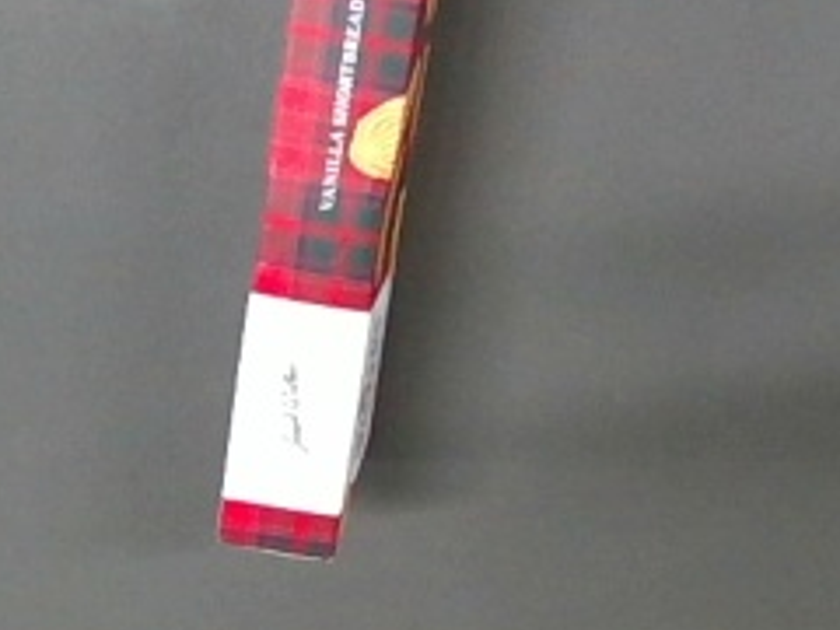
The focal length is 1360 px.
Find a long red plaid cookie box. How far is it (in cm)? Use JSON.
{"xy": [362, 1], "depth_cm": 42.0}
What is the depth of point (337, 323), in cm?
44.4
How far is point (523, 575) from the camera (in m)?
0.570
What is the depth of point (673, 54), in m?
0.521
